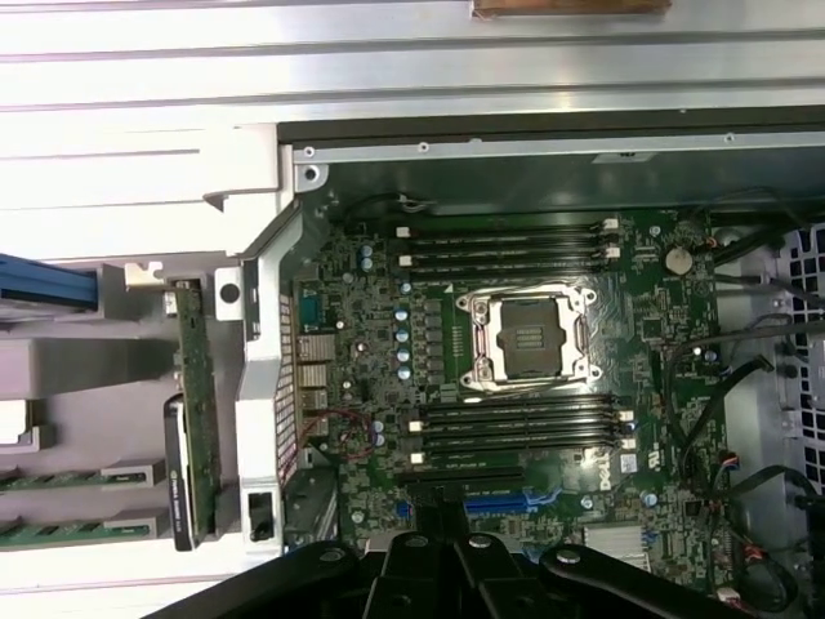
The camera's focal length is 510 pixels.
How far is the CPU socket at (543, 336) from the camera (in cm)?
37.6
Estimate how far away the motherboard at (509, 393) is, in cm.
36.7
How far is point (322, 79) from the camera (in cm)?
39.5
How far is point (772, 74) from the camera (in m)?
0.401
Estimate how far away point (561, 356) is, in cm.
36.3
